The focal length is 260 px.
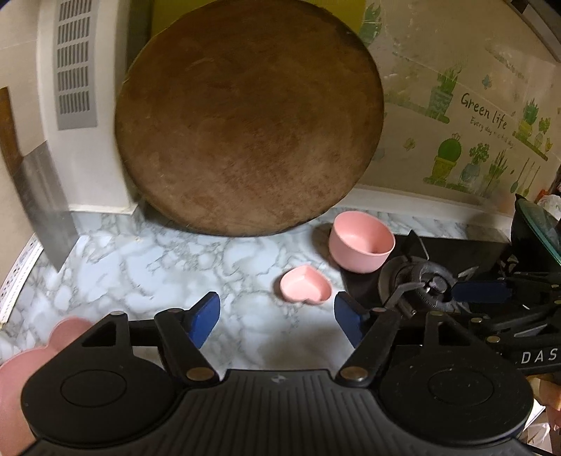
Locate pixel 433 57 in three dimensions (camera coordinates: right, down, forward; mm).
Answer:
(313, -353, 366)

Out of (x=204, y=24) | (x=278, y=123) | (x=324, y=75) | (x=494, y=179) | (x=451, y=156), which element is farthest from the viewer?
(x=494, y=179)

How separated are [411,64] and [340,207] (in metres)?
0.356

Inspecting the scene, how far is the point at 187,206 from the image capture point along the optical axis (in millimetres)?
390

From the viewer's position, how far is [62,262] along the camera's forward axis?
0.332m

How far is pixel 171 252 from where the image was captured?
0.407 metres

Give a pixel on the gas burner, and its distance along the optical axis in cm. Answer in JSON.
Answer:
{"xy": [420, 284], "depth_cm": 35.3}

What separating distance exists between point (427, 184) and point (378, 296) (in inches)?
13.98

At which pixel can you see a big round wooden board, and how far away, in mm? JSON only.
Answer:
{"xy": [249, 119], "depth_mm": 312}

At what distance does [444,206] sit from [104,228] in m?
0.796

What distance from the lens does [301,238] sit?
484mm

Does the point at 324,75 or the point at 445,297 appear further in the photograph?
the point at 445,297

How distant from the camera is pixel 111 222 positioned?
0.386 m

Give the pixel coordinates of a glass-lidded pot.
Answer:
[536, 224]

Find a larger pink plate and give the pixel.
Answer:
(25, 365)

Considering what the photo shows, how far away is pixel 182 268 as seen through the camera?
385mm

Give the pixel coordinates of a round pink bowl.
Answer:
(361, 245)

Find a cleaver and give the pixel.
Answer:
(42, 200)

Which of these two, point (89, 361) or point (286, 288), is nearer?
point (89, 361)

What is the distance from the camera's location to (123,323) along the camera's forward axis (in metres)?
0.082

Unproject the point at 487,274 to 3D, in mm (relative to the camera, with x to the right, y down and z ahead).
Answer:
(515, 100, 487)

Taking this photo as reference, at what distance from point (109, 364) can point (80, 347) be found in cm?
1.8

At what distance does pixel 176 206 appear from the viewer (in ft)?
1.267
